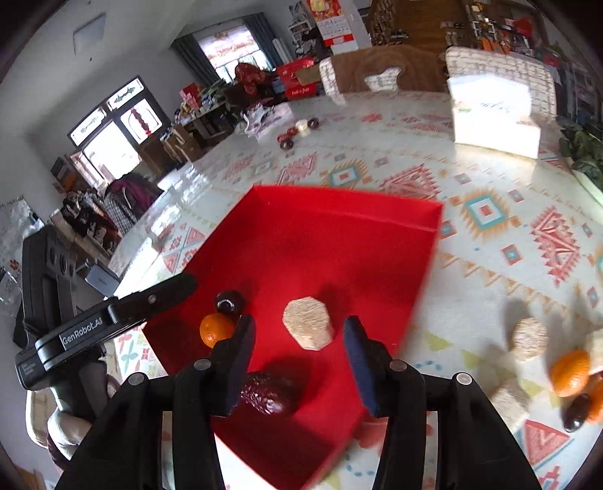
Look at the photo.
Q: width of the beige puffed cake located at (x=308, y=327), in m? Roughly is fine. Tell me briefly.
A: About 0.03 metres across.
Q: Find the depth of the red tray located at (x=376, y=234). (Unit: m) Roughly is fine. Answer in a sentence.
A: It's 0.21 metres away.
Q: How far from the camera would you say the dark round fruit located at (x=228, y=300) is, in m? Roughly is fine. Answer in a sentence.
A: That's 0.20 metres.
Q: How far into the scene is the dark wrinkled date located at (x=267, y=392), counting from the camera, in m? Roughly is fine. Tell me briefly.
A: Roughly 0.13 metres from the viewpoint.
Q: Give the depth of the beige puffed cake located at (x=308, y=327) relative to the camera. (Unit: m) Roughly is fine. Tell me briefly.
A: About 0.16 metres from the camera.
